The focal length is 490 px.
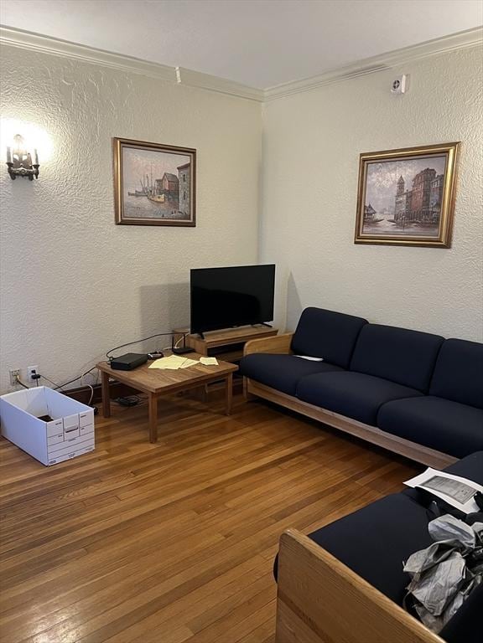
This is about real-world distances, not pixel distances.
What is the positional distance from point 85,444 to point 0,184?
1833mm

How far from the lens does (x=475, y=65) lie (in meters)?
3.19

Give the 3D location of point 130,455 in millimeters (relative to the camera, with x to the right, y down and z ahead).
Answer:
(-709, 853, 3137)

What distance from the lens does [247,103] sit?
4562 mm

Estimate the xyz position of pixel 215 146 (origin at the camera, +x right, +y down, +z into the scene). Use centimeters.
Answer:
(-24, -157, 440)

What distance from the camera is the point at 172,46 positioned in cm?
345

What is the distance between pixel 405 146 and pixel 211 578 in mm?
3147

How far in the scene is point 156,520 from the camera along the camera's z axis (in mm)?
2455

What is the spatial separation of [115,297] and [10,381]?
39.2 inches

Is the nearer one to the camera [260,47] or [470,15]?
[470,15]

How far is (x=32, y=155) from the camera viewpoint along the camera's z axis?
336 centimetres

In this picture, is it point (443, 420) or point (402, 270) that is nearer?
point (443, 420)

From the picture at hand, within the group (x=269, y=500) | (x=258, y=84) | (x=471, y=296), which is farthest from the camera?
(x=258, y=84)

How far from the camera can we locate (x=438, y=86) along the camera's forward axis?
338 centimetres

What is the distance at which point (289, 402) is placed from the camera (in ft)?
12.3

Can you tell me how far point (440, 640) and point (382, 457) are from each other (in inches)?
86.7

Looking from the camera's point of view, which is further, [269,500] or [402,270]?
[402,270]

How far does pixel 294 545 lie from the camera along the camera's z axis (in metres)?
1.44

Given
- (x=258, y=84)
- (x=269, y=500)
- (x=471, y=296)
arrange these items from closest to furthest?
1. (x=269, y=500)
2. (x=471, y=296)
3. (x=258, y=84)

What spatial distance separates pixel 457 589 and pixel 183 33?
11.0 ft

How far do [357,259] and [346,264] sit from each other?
117 millimetres

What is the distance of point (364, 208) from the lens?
3.94m

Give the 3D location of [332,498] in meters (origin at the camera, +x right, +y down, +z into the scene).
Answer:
(0.50, 0.97, 2.69)
